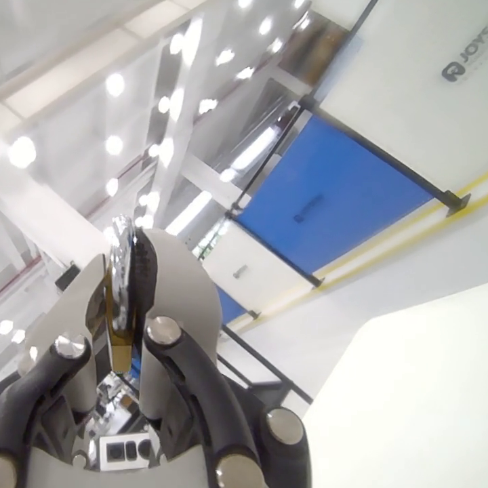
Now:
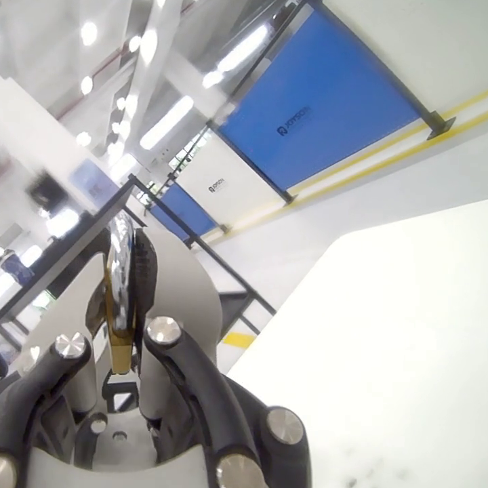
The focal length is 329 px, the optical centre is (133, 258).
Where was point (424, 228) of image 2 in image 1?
[445, 309]
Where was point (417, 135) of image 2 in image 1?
[435, 214]
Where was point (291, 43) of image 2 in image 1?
[297, 140]
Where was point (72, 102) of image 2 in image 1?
[99, 202]
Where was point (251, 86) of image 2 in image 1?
[264, 179]
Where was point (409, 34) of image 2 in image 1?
[406, 125]
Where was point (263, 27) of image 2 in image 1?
[270, 129]
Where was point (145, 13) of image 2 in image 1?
[162, 126]
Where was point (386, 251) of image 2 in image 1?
[412, 334]
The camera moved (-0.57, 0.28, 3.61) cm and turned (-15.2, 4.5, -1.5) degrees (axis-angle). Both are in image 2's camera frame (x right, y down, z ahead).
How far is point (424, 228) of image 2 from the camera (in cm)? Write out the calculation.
Match in image 1: (445, 309)
Lens distortion: too large to triangulate
Depth ≈ 45.6 cm
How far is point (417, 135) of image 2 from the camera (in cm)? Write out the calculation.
Match in image 1: (435, 214)
Lens distortion: too large to triangulate
Depth ≈ 203.8 cm
